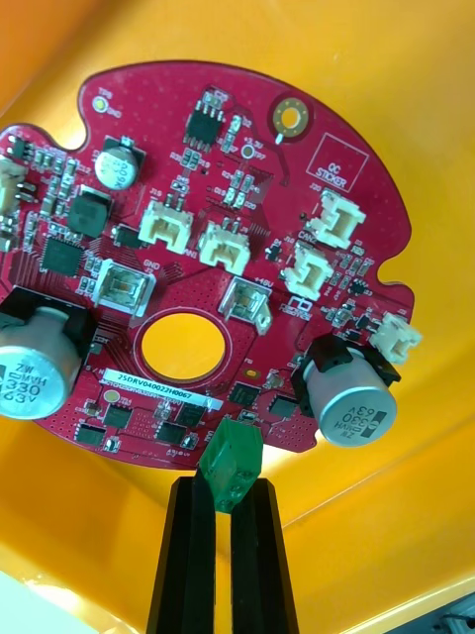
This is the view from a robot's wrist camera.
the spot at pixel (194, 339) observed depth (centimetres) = 19.5
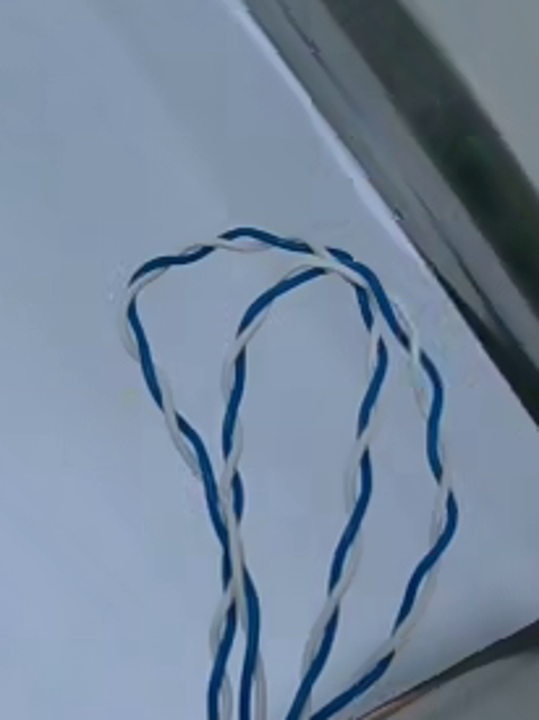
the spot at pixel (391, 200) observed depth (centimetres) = 21.1
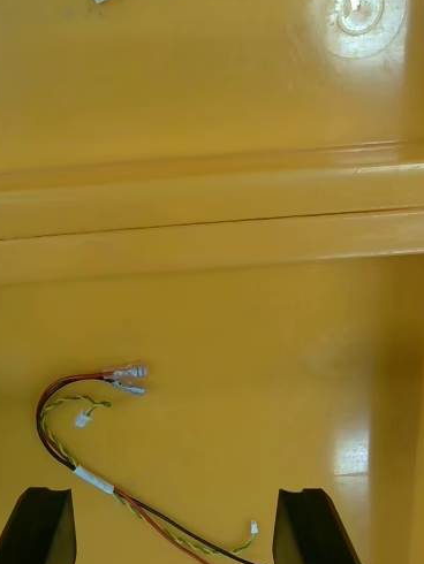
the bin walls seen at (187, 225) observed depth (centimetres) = 14.6
